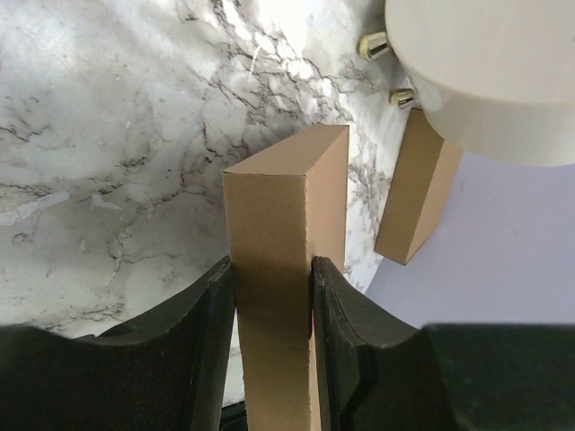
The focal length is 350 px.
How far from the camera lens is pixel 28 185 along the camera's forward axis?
0.158 metres

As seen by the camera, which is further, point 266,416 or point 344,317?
point 266,416

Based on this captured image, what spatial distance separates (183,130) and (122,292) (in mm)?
110

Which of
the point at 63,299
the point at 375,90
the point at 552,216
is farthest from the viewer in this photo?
the point at 552,216

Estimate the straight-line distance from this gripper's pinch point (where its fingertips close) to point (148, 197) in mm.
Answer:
106

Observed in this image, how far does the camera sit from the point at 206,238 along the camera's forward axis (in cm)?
26.9

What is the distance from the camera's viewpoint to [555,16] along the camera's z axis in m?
0.239

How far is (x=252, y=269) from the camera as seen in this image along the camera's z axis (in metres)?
0.130

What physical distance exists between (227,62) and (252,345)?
0.171 metres

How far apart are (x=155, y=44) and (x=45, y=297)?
0.145 metres

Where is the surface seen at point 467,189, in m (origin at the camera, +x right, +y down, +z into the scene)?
(0.376, -0.066, 0.744)

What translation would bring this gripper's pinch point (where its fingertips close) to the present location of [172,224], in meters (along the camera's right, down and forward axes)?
(-0.072, -0.015, 0.087)

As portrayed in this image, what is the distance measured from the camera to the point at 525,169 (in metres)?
0.709

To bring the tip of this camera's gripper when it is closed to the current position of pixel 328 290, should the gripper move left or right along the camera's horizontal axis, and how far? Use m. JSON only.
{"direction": "right", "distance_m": 0.018}

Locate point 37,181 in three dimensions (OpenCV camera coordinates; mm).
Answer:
(-116, -18, 160)

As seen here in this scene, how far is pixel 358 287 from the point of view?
0.670m

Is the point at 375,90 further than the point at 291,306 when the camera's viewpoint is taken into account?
Yes

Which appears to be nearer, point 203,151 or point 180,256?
point 203,151

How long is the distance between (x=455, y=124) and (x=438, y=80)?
7.1cm

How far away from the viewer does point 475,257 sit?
27.70 inches

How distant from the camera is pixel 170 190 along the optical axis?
223 mm

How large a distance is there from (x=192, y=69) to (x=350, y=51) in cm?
18.5

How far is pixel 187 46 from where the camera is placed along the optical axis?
19.4 centimetres

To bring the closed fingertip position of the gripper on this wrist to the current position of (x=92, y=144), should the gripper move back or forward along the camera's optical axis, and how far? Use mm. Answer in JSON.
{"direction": "forward", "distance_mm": 24}

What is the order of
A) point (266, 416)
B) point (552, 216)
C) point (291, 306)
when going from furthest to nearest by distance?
point (552, 216), point (266, 416), point (291, 306)

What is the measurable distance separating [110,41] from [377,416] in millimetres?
184

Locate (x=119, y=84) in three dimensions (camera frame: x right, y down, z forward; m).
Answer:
(-0.085, -0.067, 0.172)
